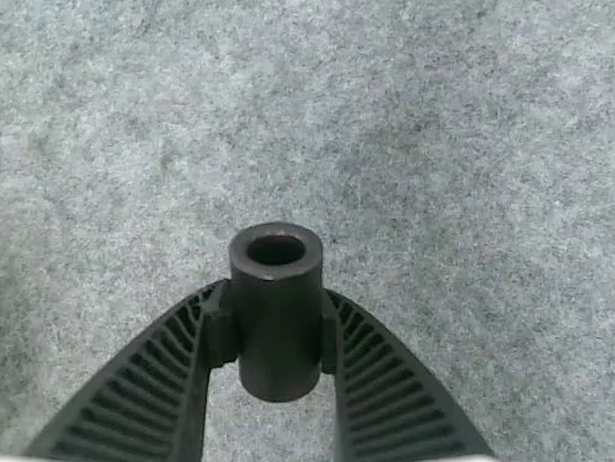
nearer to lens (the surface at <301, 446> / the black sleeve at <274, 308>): the black sleeve at <274, 308>
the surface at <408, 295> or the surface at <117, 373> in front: the surface at <117, 373>
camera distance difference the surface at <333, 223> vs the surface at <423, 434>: 13 centimetres
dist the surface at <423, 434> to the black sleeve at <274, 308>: 4 centimetres
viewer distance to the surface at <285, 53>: 24 centimetres
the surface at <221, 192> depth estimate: 23 centimetres
